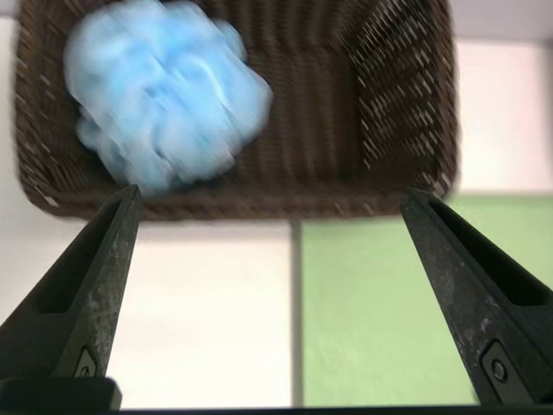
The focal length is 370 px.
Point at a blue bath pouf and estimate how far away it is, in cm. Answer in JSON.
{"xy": [163, 92], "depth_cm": 23.2}
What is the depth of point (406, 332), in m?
0.339
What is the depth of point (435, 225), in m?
0.104
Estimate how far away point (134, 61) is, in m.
0.226
